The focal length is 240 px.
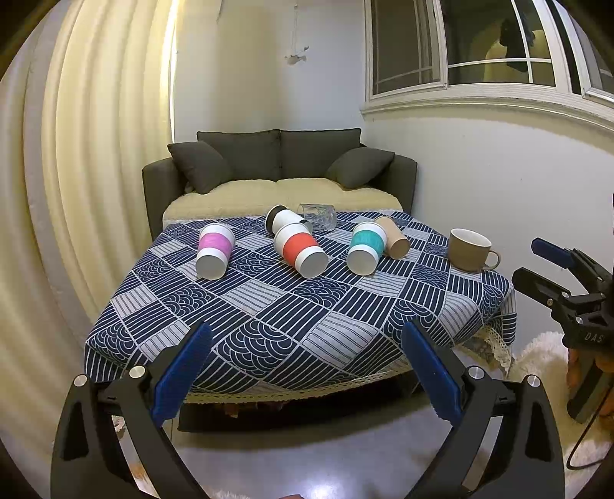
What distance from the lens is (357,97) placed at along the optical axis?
142.9 centimetres

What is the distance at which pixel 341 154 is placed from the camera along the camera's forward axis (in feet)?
4.585

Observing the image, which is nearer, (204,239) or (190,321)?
(190,321)

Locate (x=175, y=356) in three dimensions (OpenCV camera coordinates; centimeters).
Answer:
(-5.2, 3.9, 7.7)

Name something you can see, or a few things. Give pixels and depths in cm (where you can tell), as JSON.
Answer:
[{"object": "glass", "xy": [317, 216]}, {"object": "floor", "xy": [307, 461], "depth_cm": 41.6}, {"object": "table", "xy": [269, 334], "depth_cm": 28.0}, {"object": "cups", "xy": [299, 250], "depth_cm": 38.7}, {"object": "curtain", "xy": [77, 154]}]

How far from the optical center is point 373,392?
1.941ft

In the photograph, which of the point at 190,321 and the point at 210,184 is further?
the point at 210,184

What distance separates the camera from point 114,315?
27.3 centimetres

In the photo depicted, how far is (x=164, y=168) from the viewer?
88.3cm

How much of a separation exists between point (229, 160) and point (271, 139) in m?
0.303

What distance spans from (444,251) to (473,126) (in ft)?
1.988

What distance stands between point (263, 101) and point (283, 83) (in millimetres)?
195

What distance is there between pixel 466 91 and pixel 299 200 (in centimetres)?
89.4

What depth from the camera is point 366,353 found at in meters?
0.296

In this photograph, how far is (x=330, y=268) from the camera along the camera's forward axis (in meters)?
0.433

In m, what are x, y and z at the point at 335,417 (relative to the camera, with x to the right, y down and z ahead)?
(0.073, 0.430, 0.527)

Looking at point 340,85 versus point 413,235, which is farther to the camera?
point 340,85

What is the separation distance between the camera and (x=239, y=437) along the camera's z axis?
457mm
